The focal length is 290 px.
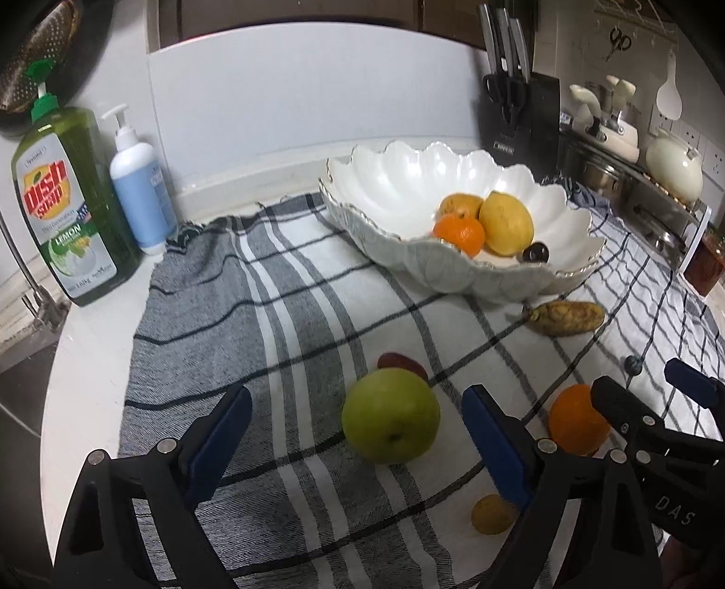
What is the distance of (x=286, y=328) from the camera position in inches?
7.92

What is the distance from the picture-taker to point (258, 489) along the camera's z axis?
0.385 feet

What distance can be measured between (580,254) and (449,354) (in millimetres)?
165

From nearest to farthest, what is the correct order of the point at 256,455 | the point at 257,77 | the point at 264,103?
the point at 256,455 → the point at 257,77 → the point at 264,103

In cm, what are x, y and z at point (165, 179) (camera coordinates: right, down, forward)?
(-25.5, -15.4, 28.5)

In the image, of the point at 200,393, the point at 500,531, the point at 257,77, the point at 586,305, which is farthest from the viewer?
the point at 257,77

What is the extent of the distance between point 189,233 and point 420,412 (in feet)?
0.953

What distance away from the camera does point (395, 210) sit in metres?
0.317

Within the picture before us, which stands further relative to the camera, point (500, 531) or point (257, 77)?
point (257, 77)

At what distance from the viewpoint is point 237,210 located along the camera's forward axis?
0.342m

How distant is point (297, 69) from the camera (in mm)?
273

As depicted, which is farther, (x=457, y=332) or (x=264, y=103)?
(x=264, y=103)

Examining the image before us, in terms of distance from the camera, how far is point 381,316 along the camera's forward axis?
0.694 feet

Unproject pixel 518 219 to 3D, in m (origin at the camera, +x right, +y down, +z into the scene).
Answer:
(0.143, -0.070, 0.227)

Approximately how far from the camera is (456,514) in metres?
0.109

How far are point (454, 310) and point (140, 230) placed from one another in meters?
0.339

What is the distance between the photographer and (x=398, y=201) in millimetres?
327

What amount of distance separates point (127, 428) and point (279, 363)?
0.400ft

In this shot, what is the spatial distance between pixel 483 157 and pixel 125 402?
0.470 m

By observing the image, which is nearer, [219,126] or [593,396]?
[593,396]

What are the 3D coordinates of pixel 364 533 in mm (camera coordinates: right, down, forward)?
(2, 117, 104)

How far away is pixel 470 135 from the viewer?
453mm

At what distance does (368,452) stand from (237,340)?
0.125 m
